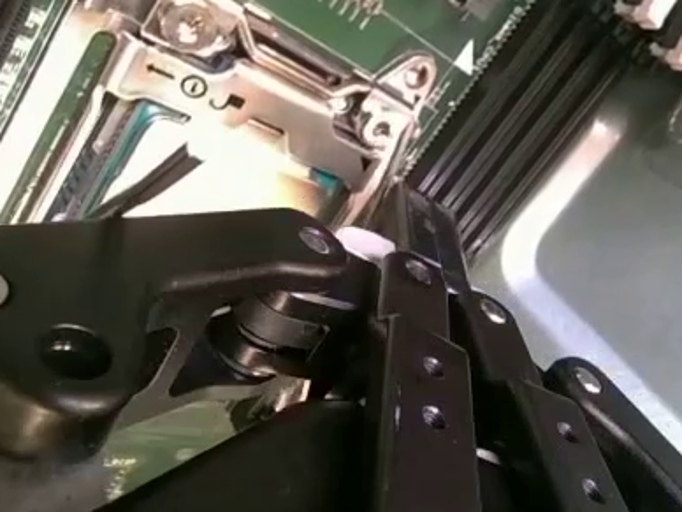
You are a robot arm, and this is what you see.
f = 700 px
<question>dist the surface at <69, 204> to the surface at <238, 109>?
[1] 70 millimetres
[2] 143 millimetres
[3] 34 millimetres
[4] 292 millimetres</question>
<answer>3</answer>
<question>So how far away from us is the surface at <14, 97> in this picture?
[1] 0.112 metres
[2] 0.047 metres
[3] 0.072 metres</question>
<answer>1</answer>
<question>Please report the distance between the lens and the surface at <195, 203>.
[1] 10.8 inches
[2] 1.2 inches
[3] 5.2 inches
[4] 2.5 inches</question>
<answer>3</answer>
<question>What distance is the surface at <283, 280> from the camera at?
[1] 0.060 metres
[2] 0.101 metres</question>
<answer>2</answer>
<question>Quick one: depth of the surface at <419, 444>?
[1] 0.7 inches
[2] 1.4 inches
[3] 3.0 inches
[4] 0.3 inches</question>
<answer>3</answer>
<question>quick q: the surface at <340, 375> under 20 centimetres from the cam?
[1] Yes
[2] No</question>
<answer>1</answer>
